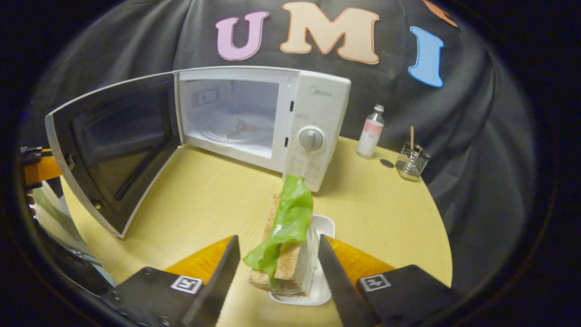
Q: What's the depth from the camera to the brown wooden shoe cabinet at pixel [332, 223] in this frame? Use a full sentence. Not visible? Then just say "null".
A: null
